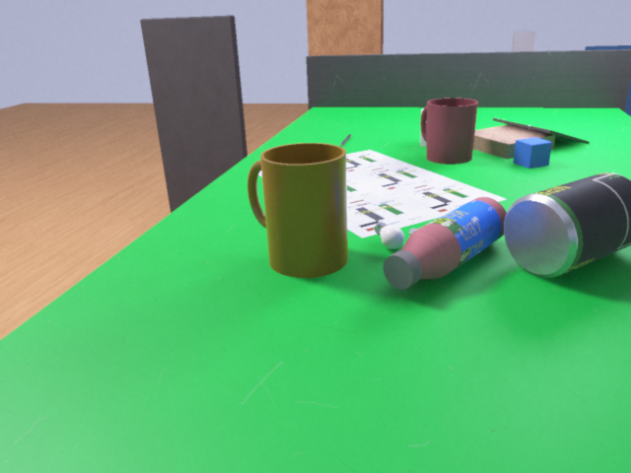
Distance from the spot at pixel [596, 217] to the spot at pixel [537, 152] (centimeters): 34.1
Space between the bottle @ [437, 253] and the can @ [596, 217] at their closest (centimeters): 1.1
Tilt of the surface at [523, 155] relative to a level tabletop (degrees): 90
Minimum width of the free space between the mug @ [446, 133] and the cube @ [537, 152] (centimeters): 5.9
